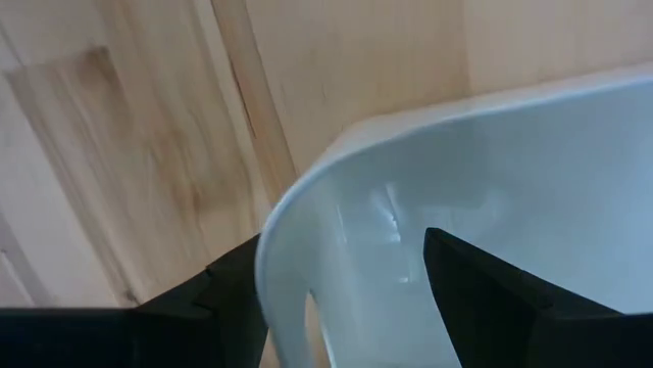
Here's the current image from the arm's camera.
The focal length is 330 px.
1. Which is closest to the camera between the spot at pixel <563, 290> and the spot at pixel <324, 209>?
The spot at pixel <563, 290>
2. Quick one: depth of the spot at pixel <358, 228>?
About 5.8 in
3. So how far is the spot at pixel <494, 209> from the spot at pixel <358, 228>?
About 2.4 in
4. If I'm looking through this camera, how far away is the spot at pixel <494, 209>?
About 5.7 in
